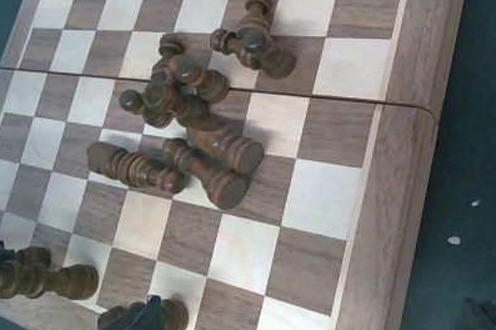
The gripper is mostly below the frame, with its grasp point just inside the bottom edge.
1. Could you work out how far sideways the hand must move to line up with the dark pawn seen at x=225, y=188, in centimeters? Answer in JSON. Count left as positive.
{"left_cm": 3.5}
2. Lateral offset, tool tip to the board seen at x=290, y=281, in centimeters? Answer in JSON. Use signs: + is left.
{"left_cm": 0.7}
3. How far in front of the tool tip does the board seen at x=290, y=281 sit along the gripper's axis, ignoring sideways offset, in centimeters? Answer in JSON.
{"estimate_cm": 8.8}
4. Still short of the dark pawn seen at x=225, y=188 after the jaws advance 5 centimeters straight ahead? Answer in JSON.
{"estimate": true}
